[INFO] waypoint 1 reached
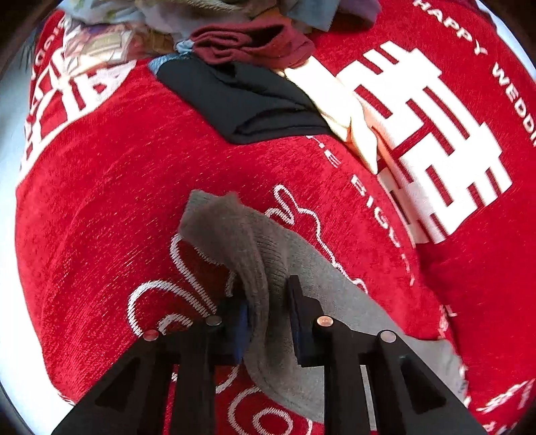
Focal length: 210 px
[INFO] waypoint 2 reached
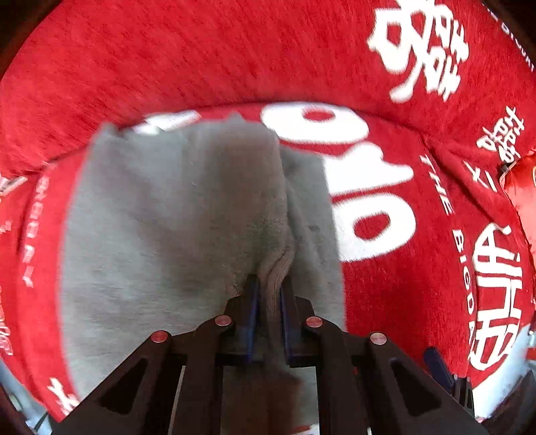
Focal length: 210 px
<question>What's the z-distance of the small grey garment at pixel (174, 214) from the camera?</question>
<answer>Roughly 0.131 m.</answer>
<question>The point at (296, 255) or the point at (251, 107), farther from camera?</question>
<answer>I think the point at (251, 107).</answer>
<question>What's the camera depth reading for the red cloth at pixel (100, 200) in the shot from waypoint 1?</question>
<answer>The red cloth at pixel (100, 200) in the shot from waypoint 1 sits about 0.100 m away.</answer>
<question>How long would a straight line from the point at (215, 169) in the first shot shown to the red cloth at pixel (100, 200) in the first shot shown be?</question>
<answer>About 0.089 m, straight-line.</answer>
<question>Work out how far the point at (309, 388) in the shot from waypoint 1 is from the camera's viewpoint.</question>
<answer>Maybe 0.107 m.</answer>
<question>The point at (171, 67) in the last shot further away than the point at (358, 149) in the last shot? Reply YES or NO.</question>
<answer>NO</answer>
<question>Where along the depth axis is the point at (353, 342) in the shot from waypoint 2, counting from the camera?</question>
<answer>Around 0.069 m.</answer>
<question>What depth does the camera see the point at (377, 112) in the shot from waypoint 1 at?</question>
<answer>Close to 0.276 m.</answer>
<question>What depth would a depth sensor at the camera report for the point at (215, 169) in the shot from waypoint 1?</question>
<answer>Looks like 0.151 m.</answer>
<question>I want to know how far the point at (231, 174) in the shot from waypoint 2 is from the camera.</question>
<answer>It's 0.140 m away.</answer>
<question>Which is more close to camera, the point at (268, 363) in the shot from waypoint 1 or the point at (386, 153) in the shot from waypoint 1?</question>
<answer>That would be the point at (268, 363) in the shot from waypoint 1.</answer>
